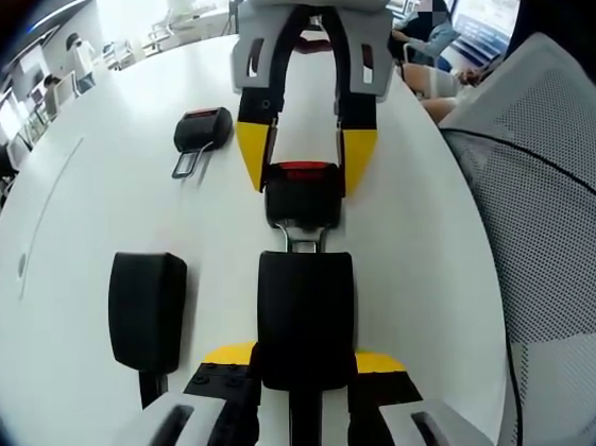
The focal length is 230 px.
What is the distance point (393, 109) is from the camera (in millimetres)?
244

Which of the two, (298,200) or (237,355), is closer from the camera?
(237,355)

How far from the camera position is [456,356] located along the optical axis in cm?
11.4

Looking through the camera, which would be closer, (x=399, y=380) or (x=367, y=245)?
(x=399, y=380)

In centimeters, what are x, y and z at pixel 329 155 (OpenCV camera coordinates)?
(2.8, -6.1, 19.5)

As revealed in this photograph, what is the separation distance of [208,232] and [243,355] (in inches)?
3.77

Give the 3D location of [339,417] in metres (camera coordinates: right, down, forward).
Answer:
(0.025, 0.118, 0.097)

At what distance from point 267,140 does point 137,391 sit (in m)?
0.199

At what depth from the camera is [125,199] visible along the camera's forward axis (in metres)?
0.171

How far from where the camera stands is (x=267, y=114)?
13.0 cm

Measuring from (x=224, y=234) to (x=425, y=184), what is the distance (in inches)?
7.11

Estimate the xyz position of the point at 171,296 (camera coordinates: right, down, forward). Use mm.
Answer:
(-77, 43, 115)

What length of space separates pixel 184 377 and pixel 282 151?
0.195m

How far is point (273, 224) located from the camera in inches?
5.87

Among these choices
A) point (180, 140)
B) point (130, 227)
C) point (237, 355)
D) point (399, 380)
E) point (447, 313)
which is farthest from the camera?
point (180, 140)

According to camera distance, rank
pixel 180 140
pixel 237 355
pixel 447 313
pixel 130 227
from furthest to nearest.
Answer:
1. pixel 180 140
2. pixel 130 227
3. pixel 447 313
4. pixel 237 355

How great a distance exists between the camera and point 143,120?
9.25 inches

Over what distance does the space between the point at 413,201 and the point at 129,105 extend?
44.2cm

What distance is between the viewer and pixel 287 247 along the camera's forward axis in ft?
0.484

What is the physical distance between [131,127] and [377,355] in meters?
0.364

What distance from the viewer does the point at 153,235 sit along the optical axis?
153 mm

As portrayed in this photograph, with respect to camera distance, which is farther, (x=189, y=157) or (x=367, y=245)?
(x=189, y=157)

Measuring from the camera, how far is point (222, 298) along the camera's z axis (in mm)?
133
